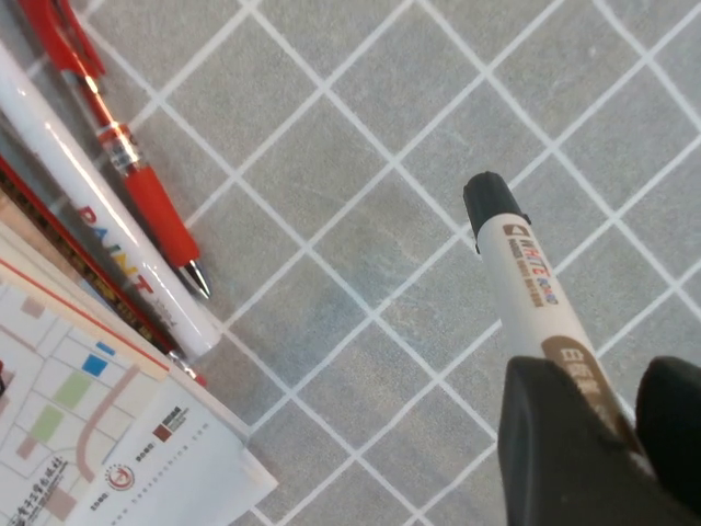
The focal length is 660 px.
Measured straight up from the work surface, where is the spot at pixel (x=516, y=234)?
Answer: 3.8 inches.
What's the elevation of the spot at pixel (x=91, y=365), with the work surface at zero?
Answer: 1.5 inches.
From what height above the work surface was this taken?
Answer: 10.1 inches.
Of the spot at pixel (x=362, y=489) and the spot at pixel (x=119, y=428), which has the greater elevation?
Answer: The spot at pixel (x=119, y=428).
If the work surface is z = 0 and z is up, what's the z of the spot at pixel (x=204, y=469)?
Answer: 0.8 inches.
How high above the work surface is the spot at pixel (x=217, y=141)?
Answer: 0.0 inches.
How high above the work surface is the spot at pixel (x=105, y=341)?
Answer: 1.5 inches.
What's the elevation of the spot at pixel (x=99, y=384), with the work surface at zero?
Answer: 1.5 inches.
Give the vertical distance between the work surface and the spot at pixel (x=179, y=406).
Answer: 0.9 inches.
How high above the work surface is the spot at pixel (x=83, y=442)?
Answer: 1.5 inches.
